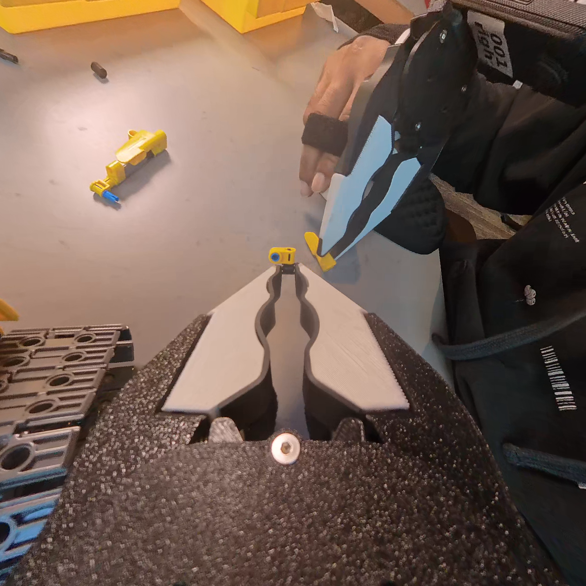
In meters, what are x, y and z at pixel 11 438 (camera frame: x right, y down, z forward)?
(-0.072, 0.037, 0.063)

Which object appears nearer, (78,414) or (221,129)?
(78,414)

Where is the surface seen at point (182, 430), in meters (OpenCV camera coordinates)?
(-0.027, 0.033, 0.059)

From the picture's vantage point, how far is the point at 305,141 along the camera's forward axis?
193 mm

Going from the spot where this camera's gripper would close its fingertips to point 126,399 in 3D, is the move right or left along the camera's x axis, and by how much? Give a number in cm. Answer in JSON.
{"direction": "left", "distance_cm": 4.4}

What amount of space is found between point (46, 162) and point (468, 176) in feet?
1.492

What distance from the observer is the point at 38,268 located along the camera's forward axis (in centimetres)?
14.1

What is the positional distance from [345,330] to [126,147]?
20.0 centimetres

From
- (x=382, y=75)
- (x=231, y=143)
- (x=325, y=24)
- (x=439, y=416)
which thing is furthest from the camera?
(x=325, y=24)

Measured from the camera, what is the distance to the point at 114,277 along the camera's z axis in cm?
15.4

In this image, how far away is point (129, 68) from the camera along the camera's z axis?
22.3cm

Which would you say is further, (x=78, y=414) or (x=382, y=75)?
(x=382, y=75)

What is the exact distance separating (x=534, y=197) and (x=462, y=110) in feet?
0.666

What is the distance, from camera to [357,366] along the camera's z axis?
0.246ft

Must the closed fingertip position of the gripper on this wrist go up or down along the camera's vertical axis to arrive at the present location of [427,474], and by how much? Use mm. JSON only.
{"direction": "down", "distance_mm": 50}

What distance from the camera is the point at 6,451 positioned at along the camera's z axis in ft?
0.199

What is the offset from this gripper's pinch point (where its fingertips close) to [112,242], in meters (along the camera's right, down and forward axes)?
(-0.119, -0.019, 0.009)

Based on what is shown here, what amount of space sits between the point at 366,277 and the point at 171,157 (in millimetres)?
200

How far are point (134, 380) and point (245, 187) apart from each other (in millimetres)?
195

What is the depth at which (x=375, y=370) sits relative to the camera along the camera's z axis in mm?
74

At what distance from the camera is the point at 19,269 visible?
13.7cm

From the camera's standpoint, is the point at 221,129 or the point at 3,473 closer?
the point at 3,473

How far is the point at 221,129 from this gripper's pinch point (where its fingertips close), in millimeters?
182

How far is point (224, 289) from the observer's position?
179 mm

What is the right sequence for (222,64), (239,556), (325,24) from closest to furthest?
(239,556)
(222,64)
(325,24)

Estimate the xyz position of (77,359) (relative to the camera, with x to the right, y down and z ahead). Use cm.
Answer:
(-7.9, 2.5, 9.0)

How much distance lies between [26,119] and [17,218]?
0.270 ft
